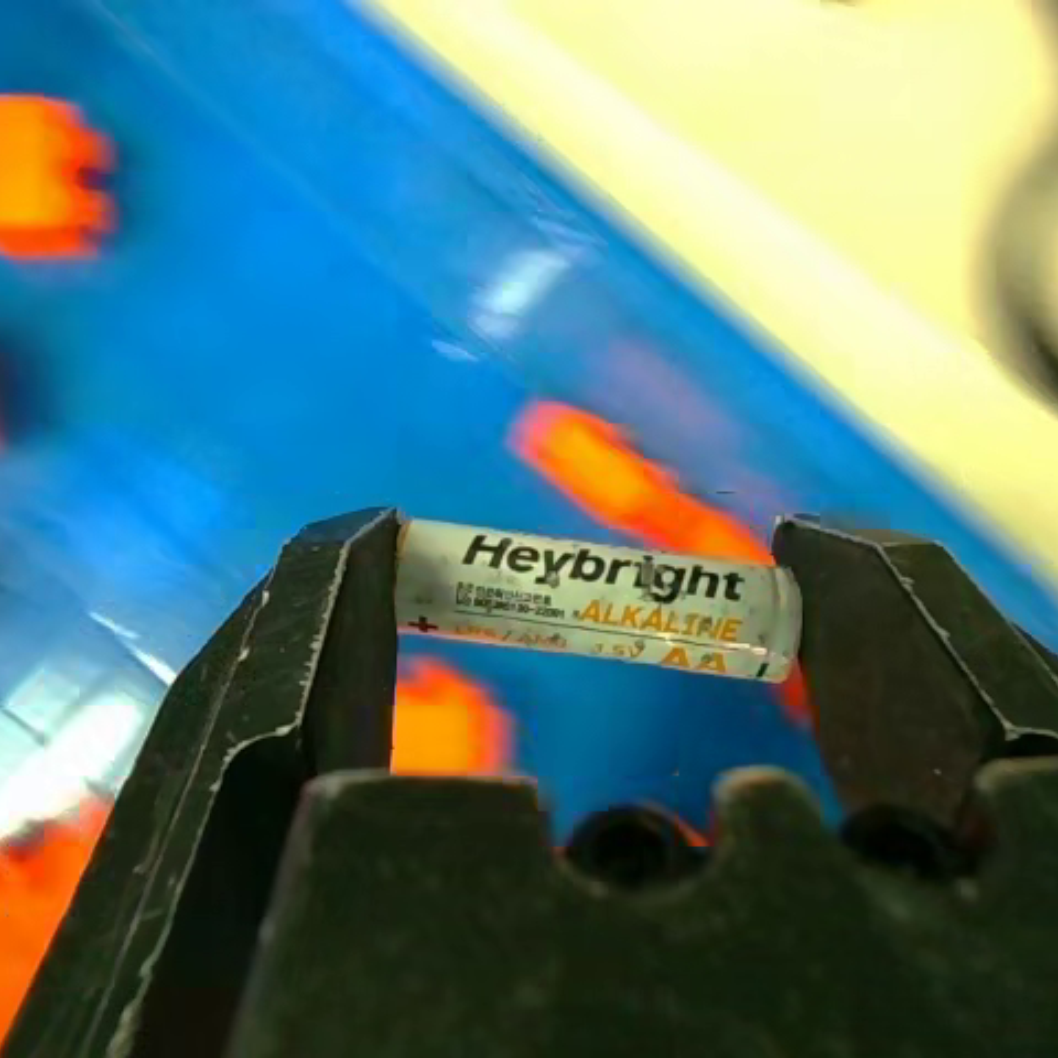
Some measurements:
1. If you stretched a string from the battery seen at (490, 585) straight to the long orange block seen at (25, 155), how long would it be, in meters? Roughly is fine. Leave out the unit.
0.16
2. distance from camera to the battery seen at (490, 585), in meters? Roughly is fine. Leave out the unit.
0.10
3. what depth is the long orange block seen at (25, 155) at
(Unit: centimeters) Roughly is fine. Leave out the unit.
18
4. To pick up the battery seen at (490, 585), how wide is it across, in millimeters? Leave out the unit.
13
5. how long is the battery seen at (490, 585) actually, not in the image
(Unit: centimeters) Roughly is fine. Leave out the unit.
5
